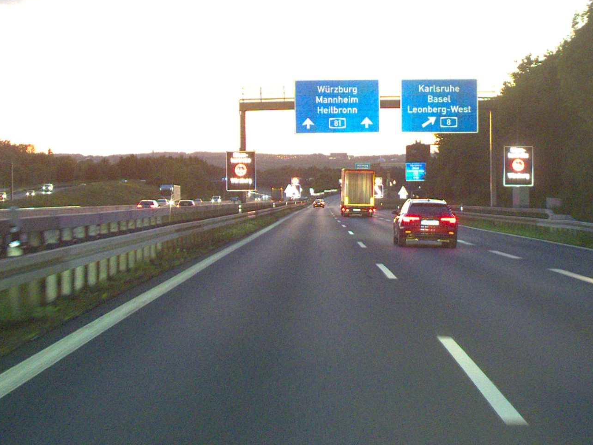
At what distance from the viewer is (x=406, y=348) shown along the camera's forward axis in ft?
49.8

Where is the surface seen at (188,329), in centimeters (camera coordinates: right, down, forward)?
(-116, 114, 1704)

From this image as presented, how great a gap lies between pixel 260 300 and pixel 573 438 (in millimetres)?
12231

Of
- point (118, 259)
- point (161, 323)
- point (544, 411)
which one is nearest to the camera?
point (544, 411)

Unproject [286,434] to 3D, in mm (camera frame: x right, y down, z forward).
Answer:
(-66, 1318, 9914)

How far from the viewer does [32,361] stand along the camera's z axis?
13841 mm

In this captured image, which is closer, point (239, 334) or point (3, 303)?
point (239, 334)

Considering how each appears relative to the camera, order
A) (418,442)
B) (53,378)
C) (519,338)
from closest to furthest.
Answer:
(418,442) → (53,378) → (519,338)

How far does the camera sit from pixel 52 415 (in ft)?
35.0

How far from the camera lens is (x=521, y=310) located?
2046 cm

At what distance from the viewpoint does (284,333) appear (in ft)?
55.4

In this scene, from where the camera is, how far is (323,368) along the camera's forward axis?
44.5ft

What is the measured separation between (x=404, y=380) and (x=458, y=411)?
189 centimetres

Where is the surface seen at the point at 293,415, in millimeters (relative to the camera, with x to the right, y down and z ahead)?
(-20, 1306, 10824)

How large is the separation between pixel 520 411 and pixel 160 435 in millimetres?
2645

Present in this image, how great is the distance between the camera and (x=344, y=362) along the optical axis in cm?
1403

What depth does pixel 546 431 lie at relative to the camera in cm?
1007

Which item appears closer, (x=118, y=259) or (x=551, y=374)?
(x=551, y=374)

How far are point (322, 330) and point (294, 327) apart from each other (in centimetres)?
42

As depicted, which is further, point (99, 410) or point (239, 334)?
point (239, 334)

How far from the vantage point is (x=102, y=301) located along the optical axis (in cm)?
2147

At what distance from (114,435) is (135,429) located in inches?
6.7

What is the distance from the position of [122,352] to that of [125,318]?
12.2 ft
